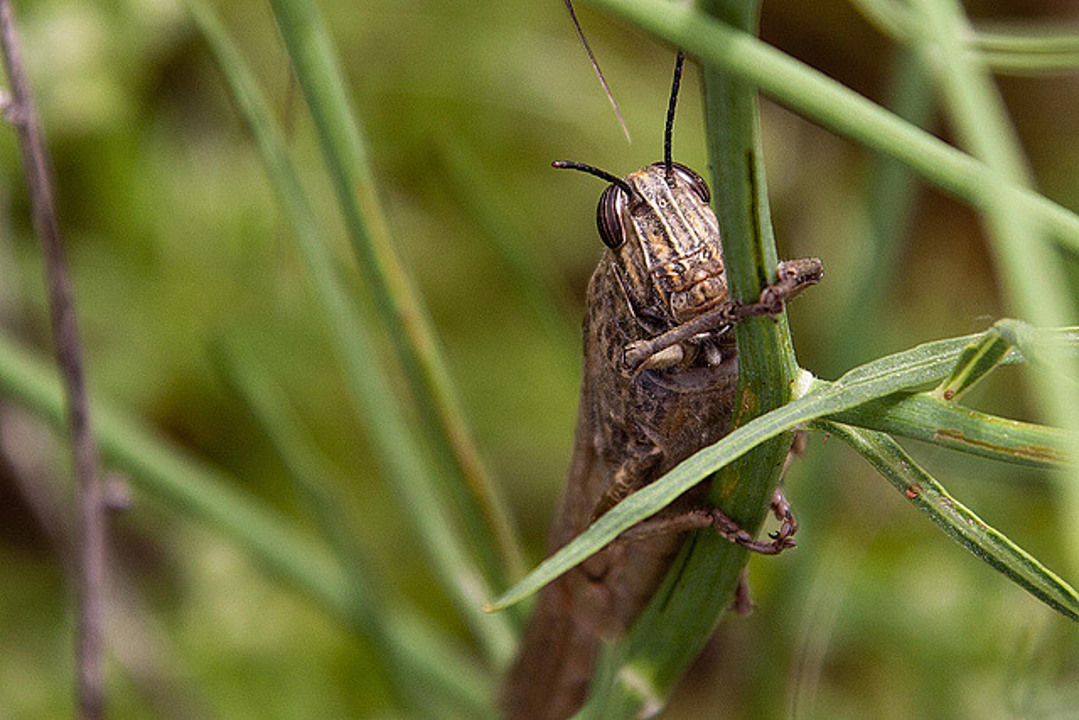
Please tell me the depth of the green leaf near x=751, y=437 as seen from the camera. Measure in mm. A rough figure will do.
Answer: About 89 mm
